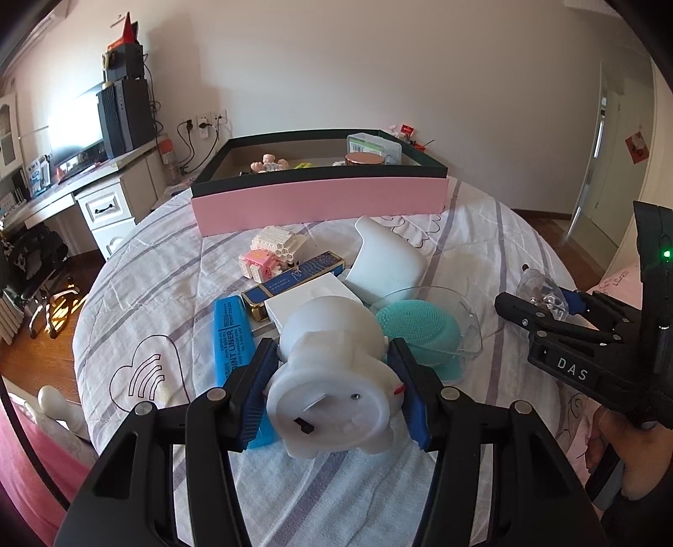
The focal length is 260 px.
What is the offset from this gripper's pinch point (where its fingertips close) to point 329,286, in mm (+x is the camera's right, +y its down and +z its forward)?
(0, -29, 34)

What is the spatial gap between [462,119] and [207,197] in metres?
1.766

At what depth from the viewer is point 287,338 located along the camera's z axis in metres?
0.100

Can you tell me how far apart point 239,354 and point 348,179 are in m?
0.194

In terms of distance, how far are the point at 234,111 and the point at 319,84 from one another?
481 millimetres

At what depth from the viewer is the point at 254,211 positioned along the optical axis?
250 mm

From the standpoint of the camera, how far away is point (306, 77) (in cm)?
106.6

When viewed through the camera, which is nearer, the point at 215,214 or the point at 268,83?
the point at 215,214

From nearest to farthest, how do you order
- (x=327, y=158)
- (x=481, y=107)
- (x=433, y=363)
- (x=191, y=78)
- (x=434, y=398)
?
(x=434, y=398) → (x=433, y=363) → (x=327, y=158) → (x=191, y=78) → (x=481, y=107)

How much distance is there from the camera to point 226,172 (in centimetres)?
34.5

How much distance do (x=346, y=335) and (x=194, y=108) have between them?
1.521 metres

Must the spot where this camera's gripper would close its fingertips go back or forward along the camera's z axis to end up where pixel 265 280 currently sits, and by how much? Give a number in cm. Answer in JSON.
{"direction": "forward", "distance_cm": 6.4}

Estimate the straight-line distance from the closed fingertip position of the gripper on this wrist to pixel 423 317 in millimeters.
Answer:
54

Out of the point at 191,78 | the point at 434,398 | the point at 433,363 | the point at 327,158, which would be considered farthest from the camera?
the point at 191,78

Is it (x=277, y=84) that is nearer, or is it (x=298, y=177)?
(x=298, y=177)

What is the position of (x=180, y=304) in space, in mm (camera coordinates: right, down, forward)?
(-115, 21, 175)

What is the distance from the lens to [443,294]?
185 mm

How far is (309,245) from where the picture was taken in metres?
0.233

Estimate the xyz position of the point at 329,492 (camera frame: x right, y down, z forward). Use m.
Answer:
(0.000, 0.098, 0.087)

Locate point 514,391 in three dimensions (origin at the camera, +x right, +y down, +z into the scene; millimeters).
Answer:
(113, 71, 118)

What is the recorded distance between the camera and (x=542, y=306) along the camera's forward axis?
0.505 feet

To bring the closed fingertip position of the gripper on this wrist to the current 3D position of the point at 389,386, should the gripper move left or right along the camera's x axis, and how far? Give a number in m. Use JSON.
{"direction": "right", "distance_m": 0.019}

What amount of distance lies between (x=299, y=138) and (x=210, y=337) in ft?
1.270

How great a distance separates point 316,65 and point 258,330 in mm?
1442

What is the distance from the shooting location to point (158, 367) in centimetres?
13.2

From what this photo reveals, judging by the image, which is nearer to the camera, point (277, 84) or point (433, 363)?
point (433, 363)

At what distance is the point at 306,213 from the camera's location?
26.3cm
